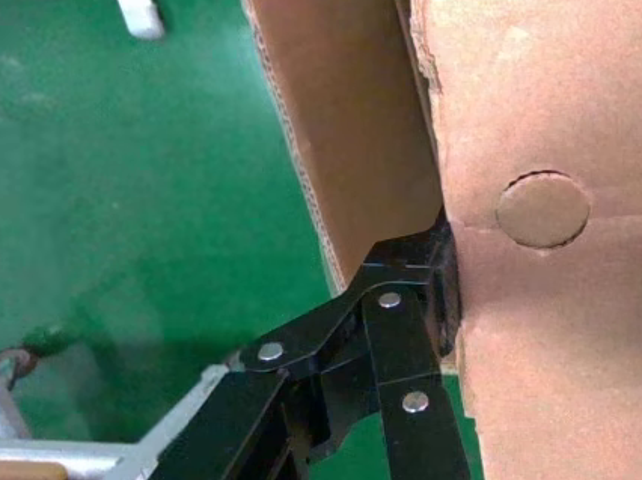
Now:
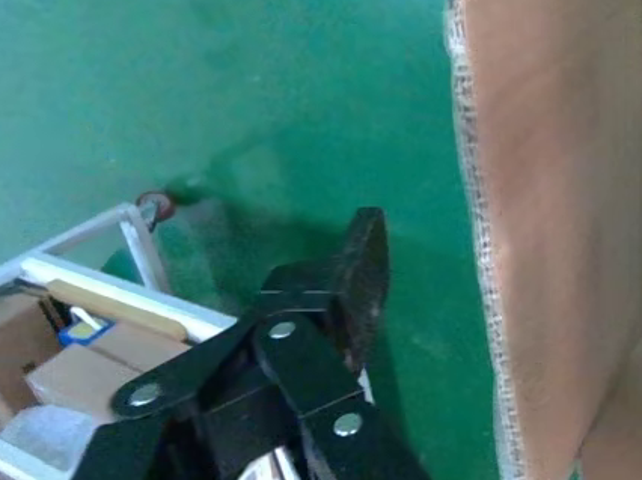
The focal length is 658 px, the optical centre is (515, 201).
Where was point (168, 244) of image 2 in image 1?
[31, 400]
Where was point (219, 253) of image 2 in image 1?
[93, 400]
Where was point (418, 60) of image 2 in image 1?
[274, 159]
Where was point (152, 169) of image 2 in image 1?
[2, 326]
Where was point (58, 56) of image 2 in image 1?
out of view
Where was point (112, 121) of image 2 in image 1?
out of view
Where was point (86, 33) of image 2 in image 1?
out of view
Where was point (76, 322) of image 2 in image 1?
out of view
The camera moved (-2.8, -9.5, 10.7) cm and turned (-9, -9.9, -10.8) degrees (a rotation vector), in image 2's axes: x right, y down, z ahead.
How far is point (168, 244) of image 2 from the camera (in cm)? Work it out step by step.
Same point in image 1: (31, 400)
Lens distortion: too large to triangulate
Depth ≈ 193.3 cm
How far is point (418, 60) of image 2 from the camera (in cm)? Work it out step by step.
Same point in image 1: (274, 159)
Lens distortion: small
Corrected for the turn = (274, 159) rotated by (9, 9.9, 10.8) degrees = (413, 24)
Disparity in y = 24 − 60 = -36 px
Pixels from centre = 24 − 201 = -177 px
Depth = (focal length × move down − pixels from centre × move ahead) ÷ disparity = (658 × (-9.5) − (-177) × 10.7) ÷ (-36) = (-6251 − (-1893.9)) ÷ (-36) = -4357.1 ÷ (-36) = 121.0 cm
